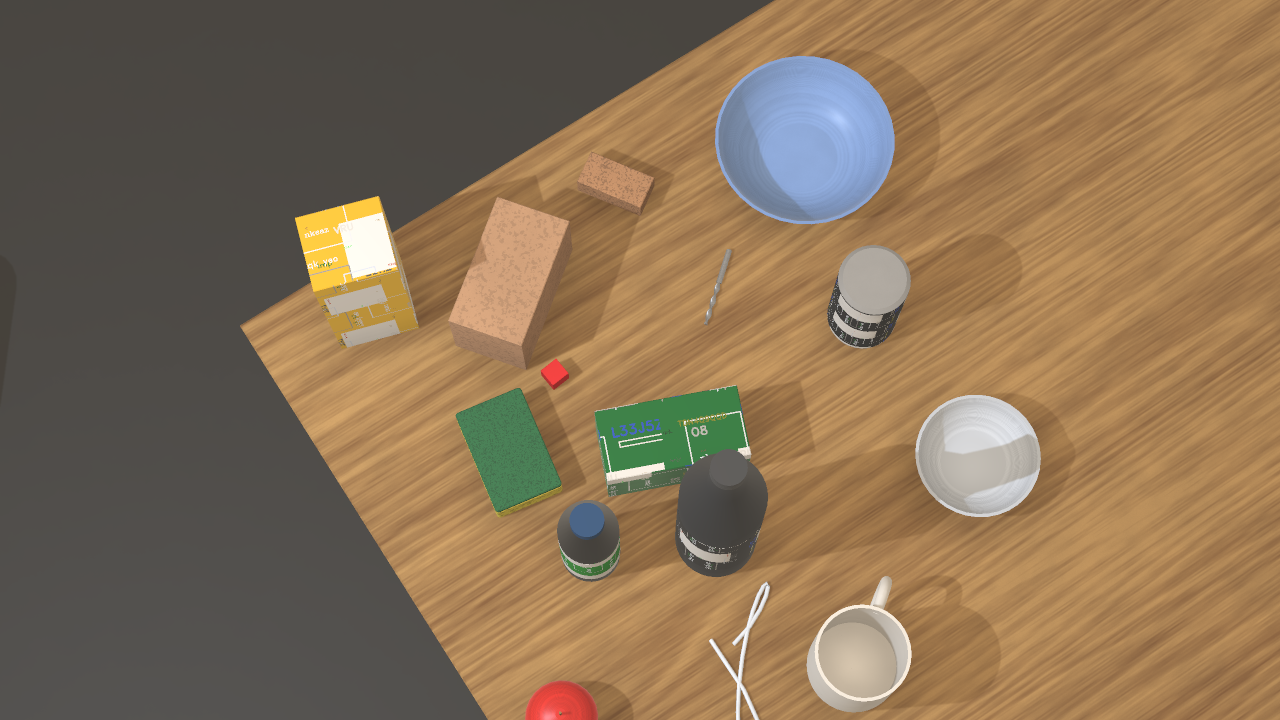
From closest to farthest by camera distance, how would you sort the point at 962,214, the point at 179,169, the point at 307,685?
1. the point at 962,214
2. the point at 307,685
3. the point at 179,169

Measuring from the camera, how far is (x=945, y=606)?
6.432ft

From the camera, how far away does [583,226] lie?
6.752 feet

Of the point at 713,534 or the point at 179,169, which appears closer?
the point at 713,534

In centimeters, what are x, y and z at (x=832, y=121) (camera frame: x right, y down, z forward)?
(18.9, -23.4, 208.0)

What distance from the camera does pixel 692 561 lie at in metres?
1.93

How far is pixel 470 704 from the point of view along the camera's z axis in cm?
284.9

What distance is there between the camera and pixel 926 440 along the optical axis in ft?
6.50

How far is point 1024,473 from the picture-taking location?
197.6 centimetres

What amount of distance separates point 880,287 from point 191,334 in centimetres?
136.7

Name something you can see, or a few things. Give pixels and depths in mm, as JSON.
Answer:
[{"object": "box", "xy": [511, 283], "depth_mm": 1952}]

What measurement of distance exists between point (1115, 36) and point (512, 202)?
24.94 inches

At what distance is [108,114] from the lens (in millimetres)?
3072

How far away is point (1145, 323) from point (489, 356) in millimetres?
629

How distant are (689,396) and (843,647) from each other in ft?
0.89

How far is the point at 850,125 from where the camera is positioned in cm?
207.2

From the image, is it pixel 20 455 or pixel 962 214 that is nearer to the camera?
pixel 962 214

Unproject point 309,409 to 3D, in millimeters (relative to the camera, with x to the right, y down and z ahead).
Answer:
(-313, 47, 2010)
